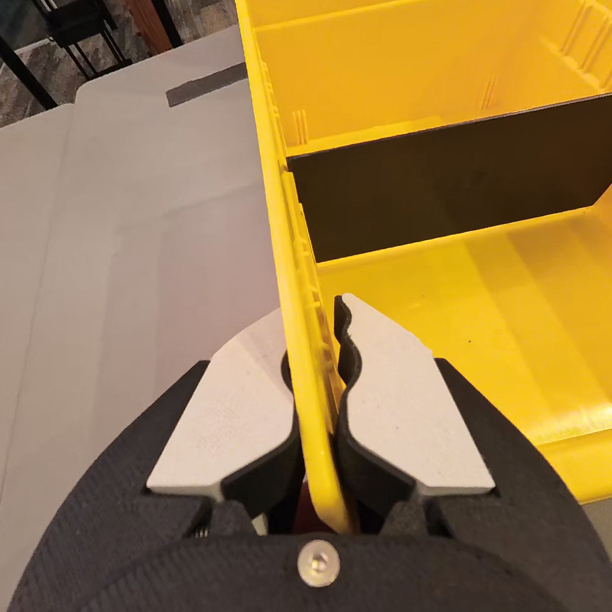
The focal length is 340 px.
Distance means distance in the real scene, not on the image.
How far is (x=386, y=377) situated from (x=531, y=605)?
5.0 cm

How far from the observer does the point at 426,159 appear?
0.165 metres

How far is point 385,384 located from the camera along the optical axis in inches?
3.28

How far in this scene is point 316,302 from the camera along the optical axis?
0.379ft

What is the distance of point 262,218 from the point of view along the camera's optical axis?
306 millimetres

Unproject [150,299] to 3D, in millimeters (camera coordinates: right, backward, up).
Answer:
(-128, -286, 3)

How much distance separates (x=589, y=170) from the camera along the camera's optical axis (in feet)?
0.609

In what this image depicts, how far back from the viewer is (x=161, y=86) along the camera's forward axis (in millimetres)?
501

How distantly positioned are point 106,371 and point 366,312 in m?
0.227

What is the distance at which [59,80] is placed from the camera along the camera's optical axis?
2.685 m

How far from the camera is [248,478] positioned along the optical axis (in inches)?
2.49

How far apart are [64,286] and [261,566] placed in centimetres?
35.3

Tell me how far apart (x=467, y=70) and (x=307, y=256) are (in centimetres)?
22.9

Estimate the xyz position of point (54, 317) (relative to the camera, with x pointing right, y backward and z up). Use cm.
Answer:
(-21.7, -30.4, -1.3)

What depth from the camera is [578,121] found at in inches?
6.27

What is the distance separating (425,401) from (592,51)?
9.88 inches

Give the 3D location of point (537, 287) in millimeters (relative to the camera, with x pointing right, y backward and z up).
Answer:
(135, -193, 9)
